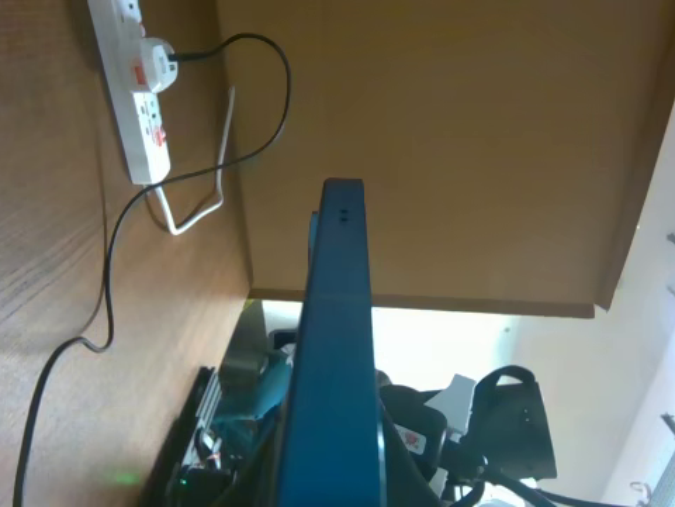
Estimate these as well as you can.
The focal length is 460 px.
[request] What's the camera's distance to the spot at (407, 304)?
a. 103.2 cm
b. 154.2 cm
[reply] a
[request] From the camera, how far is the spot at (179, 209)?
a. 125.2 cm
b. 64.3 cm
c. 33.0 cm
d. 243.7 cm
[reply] b
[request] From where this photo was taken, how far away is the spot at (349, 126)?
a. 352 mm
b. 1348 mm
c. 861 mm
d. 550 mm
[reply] c
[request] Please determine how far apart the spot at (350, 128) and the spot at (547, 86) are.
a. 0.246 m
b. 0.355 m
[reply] b
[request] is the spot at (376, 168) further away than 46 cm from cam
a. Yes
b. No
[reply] a
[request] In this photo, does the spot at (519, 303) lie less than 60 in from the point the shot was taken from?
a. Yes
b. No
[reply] a
